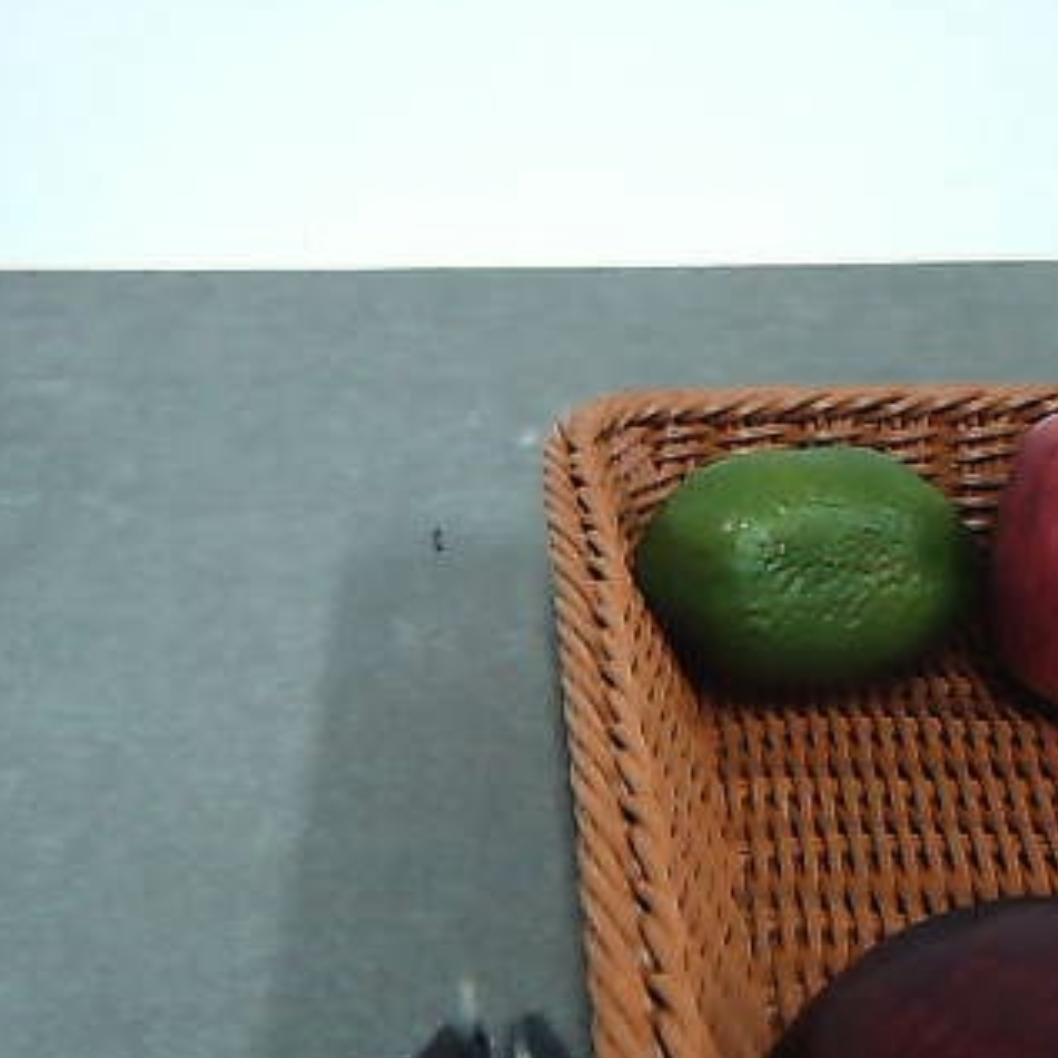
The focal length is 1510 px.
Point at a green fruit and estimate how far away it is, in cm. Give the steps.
Position in the image: (792, 569)
Opposite edges: (794, 452), (814, 681)
Apparent span = sqrt((814 - 794)^2 + (681 - 452)^2) = 230 px
True span ≈ 5.4 cm
Depth = focal length * true span / apparent span = 1510 * 5.4 / 230 = 35.5 cm
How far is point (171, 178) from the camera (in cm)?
69.4
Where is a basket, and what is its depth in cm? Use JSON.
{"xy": [755, 839], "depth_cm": 32.4}
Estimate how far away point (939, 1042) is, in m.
0.196
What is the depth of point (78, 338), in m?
0.649
